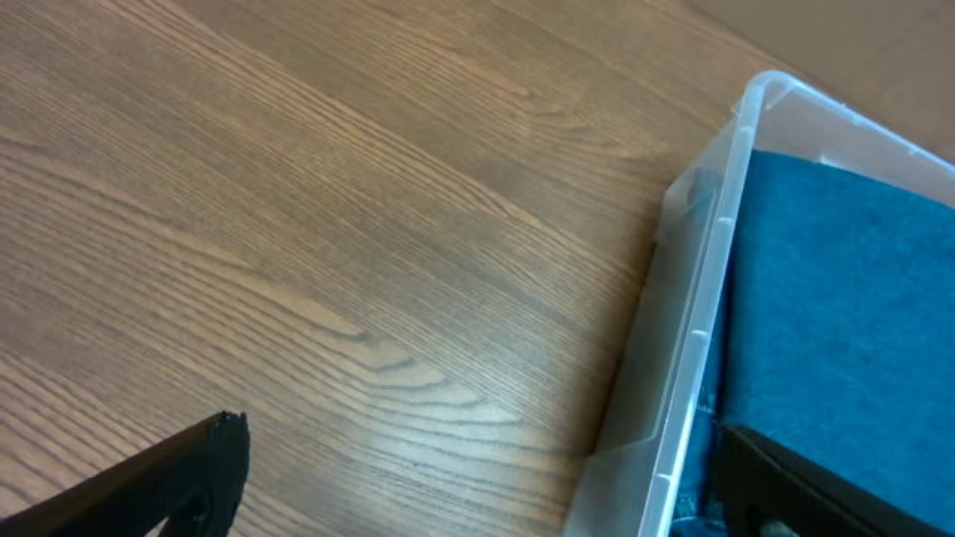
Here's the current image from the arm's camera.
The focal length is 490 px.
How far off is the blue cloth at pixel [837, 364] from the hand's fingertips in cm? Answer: 29.2 centimeters away.
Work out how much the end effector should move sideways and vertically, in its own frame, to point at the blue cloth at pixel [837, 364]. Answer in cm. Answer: The gripper should go 21.7 centimeters to the right and 10.7 centimeters down.
